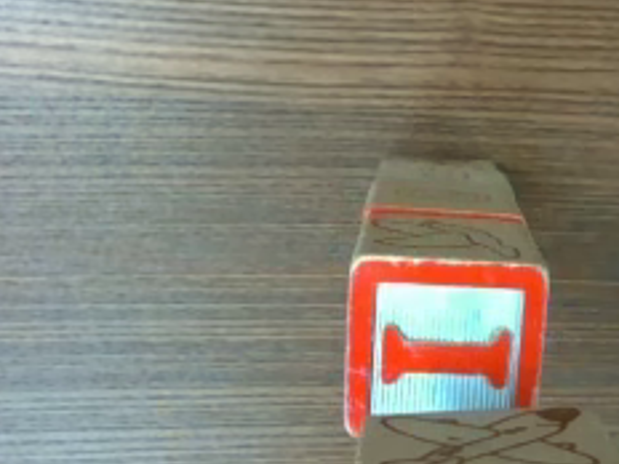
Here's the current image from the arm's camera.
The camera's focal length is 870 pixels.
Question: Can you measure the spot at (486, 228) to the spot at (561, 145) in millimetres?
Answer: About 106 millimetres.

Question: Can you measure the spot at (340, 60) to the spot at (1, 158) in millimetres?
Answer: About 96 millimetres.

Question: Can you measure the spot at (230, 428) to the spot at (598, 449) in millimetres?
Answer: About 186 millimetres.

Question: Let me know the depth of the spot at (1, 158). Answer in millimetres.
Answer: About 259 millimetres.

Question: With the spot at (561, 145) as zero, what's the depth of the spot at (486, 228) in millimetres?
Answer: About -95 millimetres.

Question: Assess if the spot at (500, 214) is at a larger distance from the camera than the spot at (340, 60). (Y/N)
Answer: N.

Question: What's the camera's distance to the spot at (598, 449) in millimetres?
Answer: About 94 millimetres.

